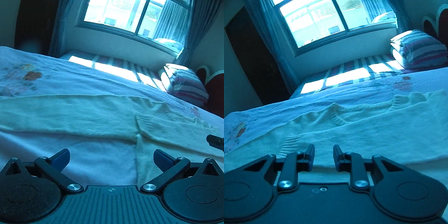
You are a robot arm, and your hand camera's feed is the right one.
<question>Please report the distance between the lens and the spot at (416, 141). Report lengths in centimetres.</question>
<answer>Close to 16.0 cm.</answer>
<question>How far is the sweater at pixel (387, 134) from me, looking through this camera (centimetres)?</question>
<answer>19.4 cm.</answer>
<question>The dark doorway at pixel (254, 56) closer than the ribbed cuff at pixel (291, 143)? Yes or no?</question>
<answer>No</answer>
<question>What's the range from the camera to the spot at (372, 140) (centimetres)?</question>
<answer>Its depth is about 19.6 cm.</answer>
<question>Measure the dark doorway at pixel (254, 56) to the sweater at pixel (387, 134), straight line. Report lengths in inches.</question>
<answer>Around 98.9 in, point to point.</answer>
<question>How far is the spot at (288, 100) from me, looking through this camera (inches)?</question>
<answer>Estimated at 19.1 in.</answer>
